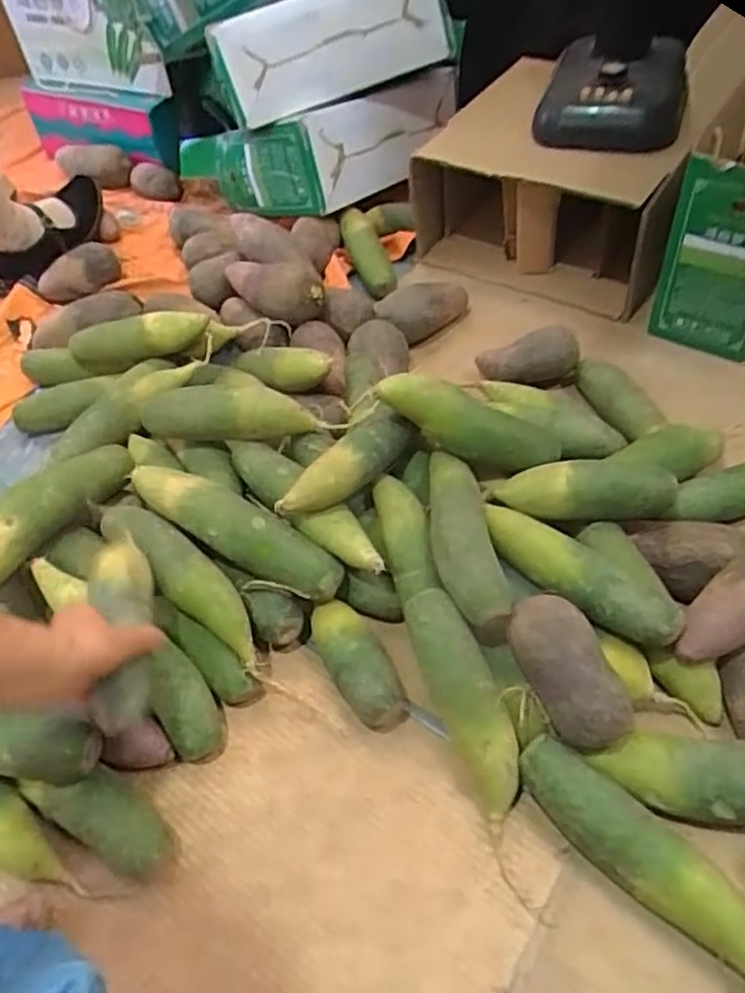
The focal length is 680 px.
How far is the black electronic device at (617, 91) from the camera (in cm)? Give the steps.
Edges: (538, 102), (686, 102)
Actual size ~ 20.7 cm
Apparent size = 686 - 538 = 148 px
Distance = focal length * actual size / apparent size = 680 * 20.7 / 148 = 95.1 cm
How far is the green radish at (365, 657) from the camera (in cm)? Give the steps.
Edges: (322, 604), (395, 727)
Actual size ~ 13.8 cm
Apparent size = sqrt((395 - 322)**2 + (727 - 604)**2) = 143 px
Distance = focal length * actual size / apparent size = 680 * 13.8 / 143 = 65.6 cm
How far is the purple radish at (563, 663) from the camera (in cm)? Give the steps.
Edges: (529, 597), (609, 746)
Actual size ~ 14.4 cm
Apparent size = sqrt((609 - 529)**2 + (746 - 597)**2) = 169 px
Distance = focal length * actual size / apparent size = 680 * 14.4 / 169 = 57.9 cm
